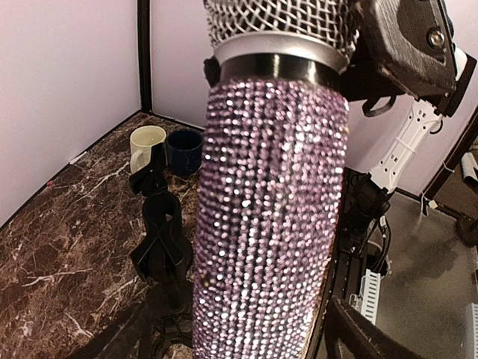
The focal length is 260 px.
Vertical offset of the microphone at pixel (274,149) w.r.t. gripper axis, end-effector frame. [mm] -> up: 68
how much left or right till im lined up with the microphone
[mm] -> right: 8
